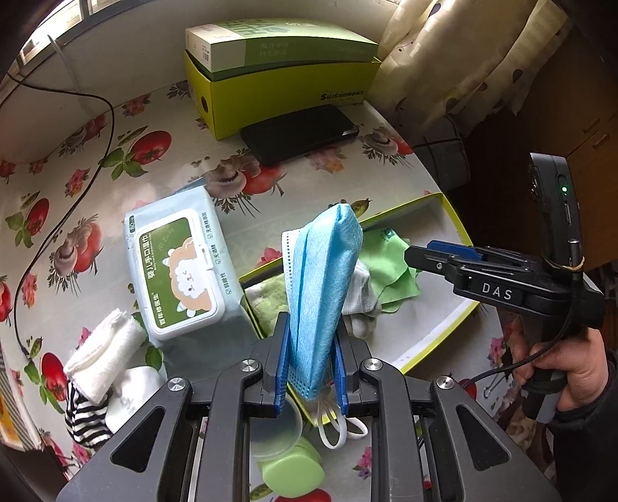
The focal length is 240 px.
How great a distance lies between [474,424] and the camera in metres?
0.04

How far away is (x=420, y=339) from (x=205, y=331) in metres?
0.23

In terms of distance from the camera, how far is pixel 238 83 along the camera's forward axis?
20.8 centimetres

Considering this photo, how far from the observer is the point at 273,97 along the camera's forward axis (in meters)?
0.26

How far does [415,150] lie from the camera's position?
0.55m

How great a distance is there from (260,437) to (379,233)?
237mm

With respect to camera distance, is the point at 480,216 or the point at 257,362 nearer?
the point at 257,362

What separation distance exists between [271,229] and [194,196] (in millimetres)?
93

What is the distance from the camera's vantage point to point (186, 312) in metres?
0.15

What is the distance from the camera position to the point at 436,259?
16.5cm

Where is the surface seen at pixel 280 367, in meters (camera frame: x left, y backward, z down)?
(0.010, -0.080, 0.040)

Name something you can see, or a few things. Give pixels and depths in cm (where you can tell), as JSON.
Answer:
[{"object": "rolled white cloth", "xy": [101, 355]}, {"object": "black phone", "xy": [297, 131], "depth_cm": 29.3}, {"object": "wet wipes pack", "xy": [174, 270], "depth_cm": 15.8}, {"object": "cable", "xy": [87, 189]}, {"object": "striped sock", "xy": [83, 413]}, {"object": "green cloth", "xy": [390, 267], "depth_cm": 24.7}]

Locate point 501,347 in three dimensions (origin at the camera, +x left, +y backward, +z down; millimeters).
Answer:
(-314, -269, 143)

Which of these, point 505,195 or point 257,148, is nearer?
point 257,148

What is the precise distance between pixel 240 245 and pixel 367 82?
33.6 centimetres

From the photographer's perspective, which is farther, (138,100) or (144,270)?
(138,100)

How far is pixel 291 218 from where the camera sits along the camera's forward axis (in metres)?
0.26

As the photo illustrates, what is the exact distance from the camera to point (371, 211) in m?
0.28
